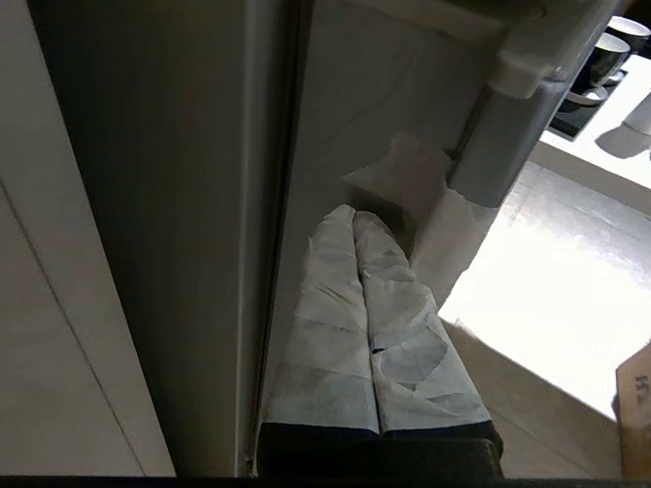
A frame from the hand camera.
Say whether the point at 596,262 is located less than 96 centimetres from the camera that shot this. no
